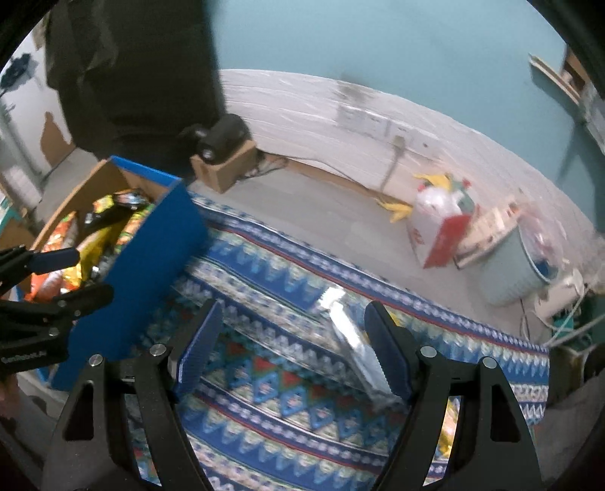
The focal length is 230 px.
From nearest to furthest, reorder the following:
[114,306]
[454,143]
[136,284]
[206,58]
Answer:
[114,306], [136,284], [454,143], [206,58]

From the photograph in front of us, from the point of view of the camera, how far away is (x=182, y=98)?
64.9 centimetres

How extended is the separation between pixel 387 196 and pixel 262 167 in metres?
0.529

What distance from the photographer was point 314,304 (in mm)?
272

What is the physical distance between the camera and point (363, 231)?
78.7cm

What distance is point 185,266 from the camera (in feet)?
0.988

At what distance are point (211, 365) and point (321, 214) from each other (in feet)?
2.224

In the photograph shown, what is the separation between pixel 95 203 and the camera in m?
0.261

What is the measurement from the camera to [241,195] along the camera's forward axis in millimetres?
896

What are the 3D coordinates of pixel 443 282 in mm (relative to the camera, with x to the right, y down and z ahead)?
(509, 128, 665)

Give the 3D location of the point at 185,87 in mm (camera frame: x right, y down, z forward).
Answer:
(-383, -564, 629)

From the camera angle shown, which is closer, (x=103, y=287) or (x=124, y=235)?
(x=103, y=287)

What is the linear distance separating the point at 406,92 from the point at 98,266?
0.771m

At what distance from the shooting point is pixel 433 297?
64.7cm

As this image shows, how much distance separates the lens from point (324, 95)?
0.636 metres

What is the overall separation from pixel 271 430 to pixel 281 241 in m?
0.237

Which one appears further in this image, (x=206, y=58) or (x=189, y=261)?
(x=206, y=58)

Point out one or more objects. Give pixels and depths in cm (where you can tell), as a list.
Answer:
- pale bucket (514, 264)
- silver packet (355, 347): 22.6 cm
- box (151, 249): 22.9 cm
